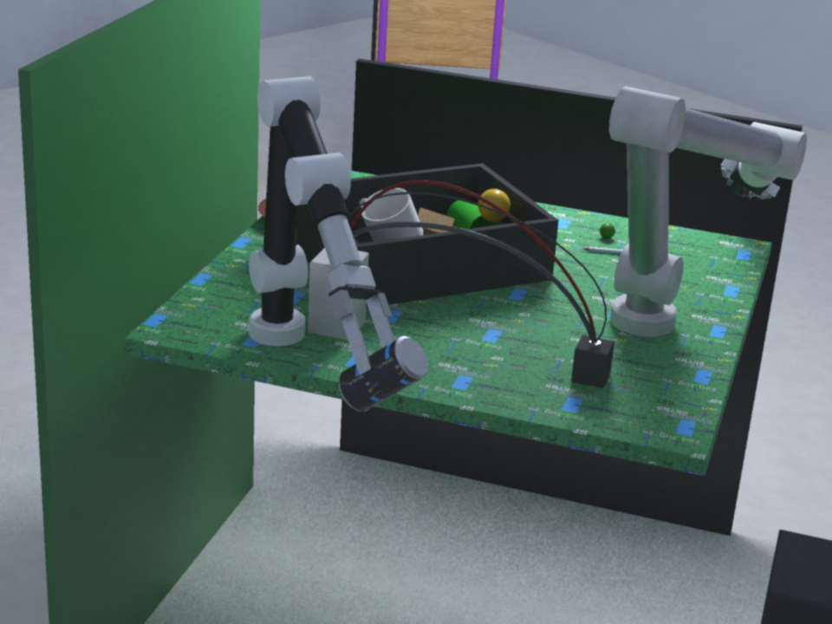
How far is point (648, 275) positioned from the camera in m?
2.637

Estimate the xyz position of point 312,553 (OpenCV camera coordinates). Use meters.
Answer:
(-0.234, 0.545, 3.513)

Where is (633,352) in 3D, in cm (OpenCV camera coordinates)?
(36.6, 6.8, 262.2)

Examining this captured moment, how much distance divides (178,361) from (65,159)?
38.2cm

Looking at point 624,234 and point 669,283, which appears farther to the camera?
point 624,234

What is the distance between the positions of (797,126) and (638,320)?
2.672ft

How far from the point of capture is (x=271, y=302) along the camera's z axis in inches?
100.26

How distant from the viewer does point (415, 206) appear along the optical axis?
3.016m

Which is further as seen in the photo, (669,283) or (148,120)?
(148,120)

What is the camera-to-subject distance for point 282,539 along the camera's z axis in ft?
11.663

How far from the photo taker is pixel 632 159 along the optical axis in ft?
8.152

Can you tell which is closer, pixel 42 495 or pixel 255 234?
pixel 42 495

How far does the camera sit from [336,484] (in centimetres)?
377.6

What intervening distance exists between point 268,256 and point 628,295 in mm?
634

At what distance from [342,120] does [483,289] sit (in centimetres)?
347.6

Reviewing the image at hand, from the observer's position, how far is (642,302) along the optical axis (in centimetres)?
267.0

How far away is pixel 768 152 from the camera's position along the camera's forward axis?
8.958 ft
